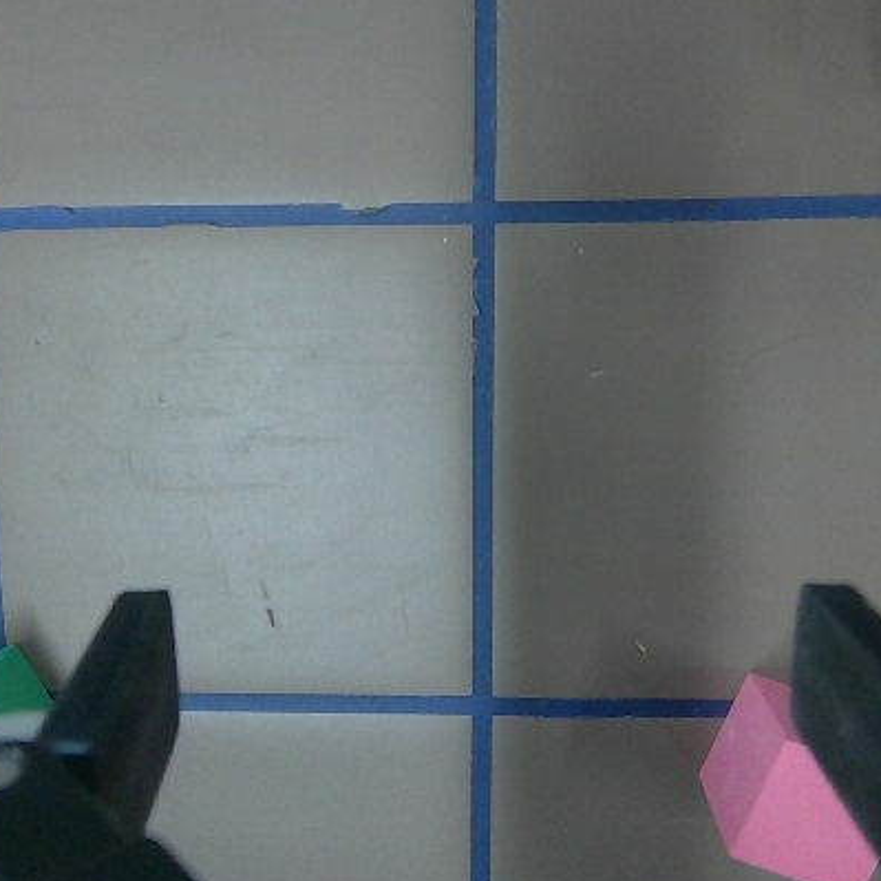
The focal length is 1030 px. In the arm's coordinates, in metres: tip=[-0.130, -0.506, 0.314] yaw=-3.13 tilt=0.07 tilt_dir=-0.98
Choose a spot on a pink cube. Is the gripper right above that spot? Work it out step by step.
Pink cube: pixel (784, 824)
Going straight down, the gripper lands at: (476, 339)
Gap right in the image ~ 0.129 m
Gap up in the image ~ -0.199 m
Image right, in the arm's axes = (cos(yaw), sin(yaw)) = (cos(-3.13), sin(-3.13)) = (-1.000, -0.012)
Image up, in the arm's axes = (-sin(yaw), cos(yaw)) = (0.012, -1.000)
Move = gap right * image right + gap up * image up = 0.129 * (-1.000, -0.012) + (-0.199) * (0.012, -1.000) = (-0.131, 0.197) m
Target = tip + move = (-0.130, -0.506) + (-0.131, 0.197) = (-0.261, -0.309) m
Distance to move = sqrt((-0.131)**2 + 0.197**2) = 0.237 m
Lined up (within 0.02 m)? 0.237 >= 0.02, so no
